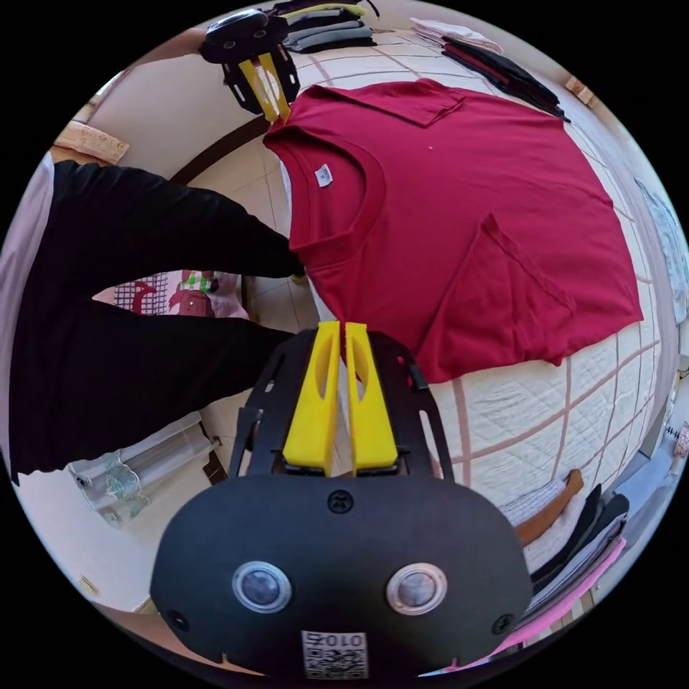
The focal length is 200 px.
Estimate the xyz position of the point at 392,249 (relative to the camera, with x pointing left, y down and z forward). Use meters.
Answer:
(-0.046, -0.102, 0.181)

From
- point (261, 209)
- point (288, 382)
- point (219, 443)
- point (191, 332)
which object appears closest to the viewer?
point (288, 382)

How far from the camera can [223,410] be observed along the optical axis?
3.354 ft

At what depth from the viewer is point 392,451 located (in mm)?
63

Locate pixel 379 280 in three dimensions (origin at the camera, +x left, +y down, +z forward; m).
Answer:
(-0.031, -0.068, 0.183)

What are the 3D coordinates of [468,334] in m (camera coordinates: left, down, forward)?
(-0.122, -0.018, 0.179)

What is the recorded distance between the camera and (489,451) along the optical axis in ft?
0.686

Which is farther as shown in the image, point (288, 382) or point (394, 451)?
point (288, 382)

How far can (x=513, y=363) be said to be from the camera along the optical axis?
6.80 inches

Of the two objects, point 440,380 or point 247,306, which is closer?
point 440,380

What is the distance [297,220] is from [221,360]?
0.237 metres

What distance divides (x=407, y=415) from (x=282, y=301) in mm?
884

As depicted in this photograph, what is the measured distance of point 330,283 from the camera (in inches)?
6.88

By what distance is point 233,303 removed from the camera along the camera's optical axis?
0.581 m

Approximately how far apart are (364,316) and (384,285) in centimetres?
3.6

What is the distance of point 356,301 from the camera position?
18.7 centimetres

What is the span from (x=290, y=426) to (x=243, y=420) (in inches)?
0.78

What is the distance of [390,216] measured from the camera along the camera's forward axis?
0.180 meters

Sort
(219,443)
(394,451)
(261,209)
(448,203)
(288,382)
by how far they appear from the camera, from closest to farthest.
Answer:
(394,451) → (288,382) → (448,203) → (261,209) → (219,443)

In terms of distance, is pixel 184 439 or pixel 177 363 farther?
pixel 184 439

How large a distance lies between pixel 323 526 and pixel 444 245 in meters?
0.233

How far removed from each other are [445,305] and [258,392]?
0.587ft

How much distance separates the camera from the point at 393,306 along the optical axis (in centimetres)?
18.5
